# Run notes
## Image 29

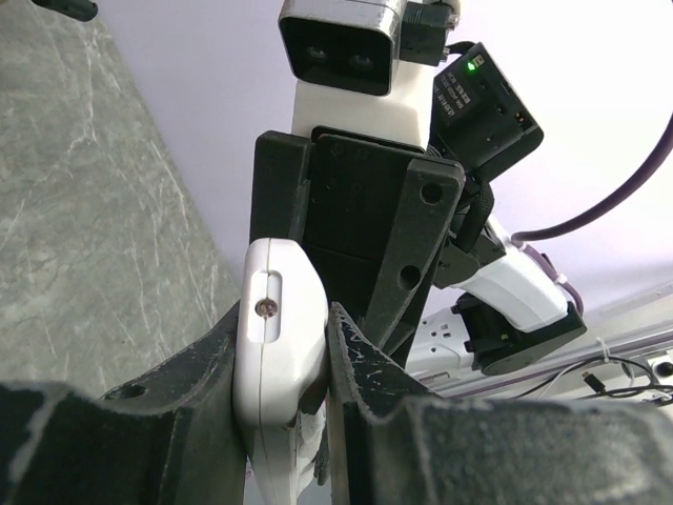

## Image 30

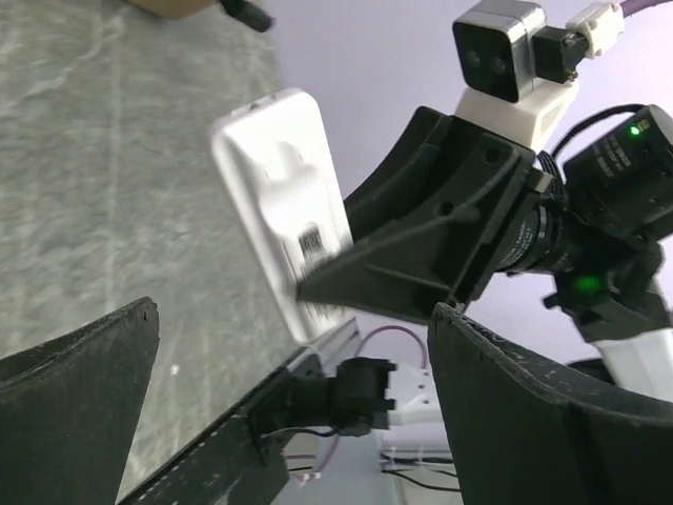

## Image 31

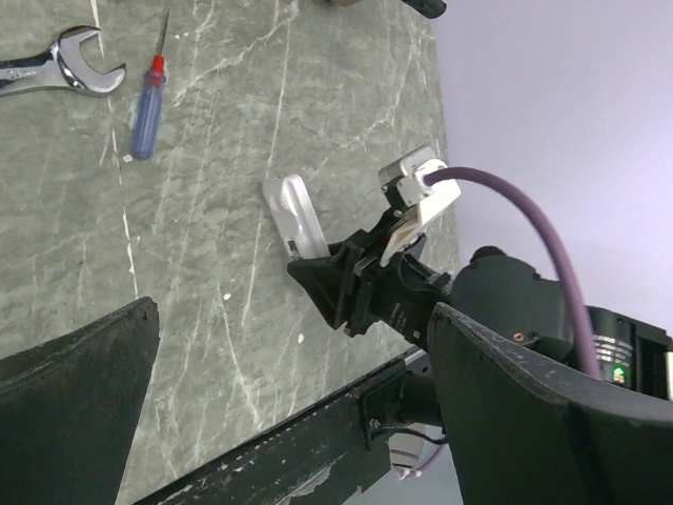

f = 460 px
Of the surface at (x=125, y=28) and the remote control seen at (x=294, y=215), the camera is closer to the surface at (x=125, y=28).
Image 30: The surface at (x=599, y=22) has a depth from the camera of 8 inches.
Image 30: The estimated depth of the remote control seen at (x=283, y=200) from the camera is 8 inches.
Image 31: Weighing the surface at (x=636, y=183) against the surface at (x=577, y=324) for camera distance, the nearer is the surface at (x=577, y=324).
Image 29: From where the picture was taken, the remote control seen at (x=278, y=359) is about 4 inches away.
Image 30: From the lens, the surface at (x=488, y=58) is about 9 inches away.
